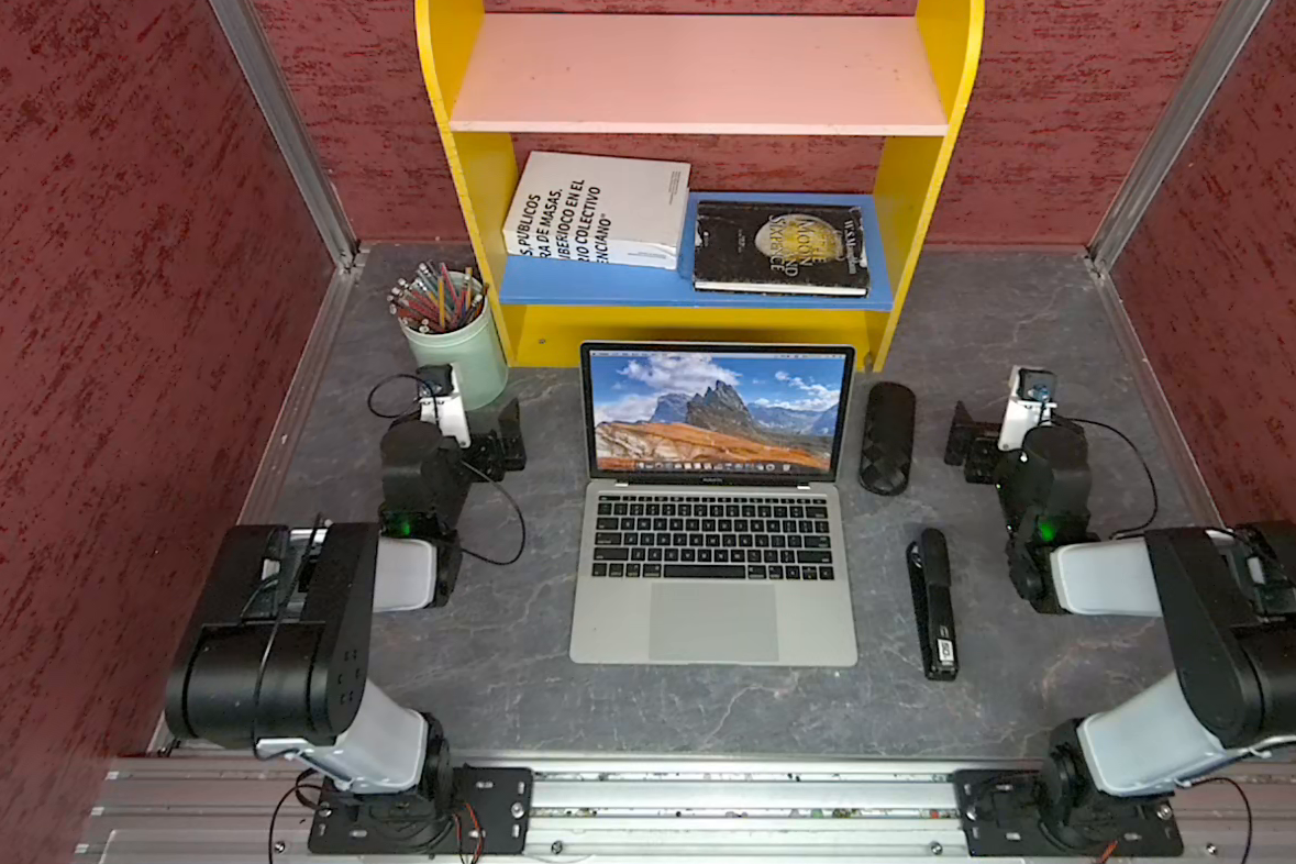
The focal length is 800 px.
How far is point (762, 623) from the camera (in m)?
0.864
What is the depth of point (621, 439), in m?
0.933
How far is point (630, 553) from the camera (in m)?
0.913
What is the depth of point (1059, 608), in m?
0.690
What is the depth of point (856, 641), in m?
0.850
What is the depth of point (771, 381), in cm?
87.8
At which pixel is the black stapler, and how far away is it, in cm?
(940, 652), 82.1 cm
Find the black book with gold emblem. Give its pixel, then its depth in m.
(779, 250), 1.009 m
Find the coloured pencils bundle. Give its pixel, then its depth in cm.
(438, 298), 96.7 cm
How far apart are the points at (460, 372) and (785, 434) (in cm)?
37.3
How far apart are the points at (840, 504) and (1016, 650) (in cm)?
24.0
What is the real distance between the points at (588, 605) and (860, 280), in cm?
49.3
